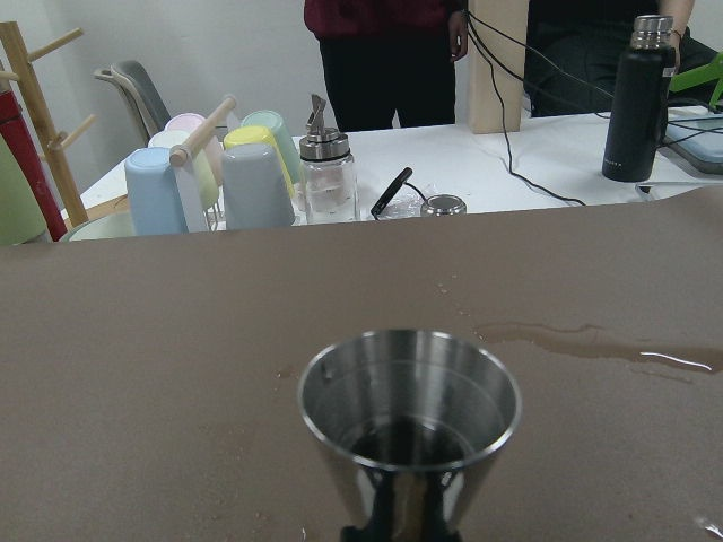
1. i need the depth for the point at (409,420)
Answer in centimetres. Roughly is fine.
About 21 centimeters.
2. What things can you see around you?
A metal cup, pastel cups on a rack, a glass dispenser, a dark bottle, cables, a chair, tables and people.
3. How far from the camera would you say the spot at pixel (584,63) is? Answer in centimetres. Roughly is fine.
About 121 centimeters.
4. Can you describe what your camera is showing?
A shiny metal cup is in front of me at a brown surface with some spilled liquid, and behind it are a white table with pastel cups, a glass dispenser and a dark bottle, and people whose faces are out of view.
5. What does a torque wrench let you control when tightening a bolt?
How much turning force is applied.
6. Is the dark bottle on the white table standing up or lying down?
The dark bottle is standing upright.
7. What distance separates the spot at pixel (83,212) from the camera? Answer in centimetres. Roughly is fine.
About 76 centimeters.
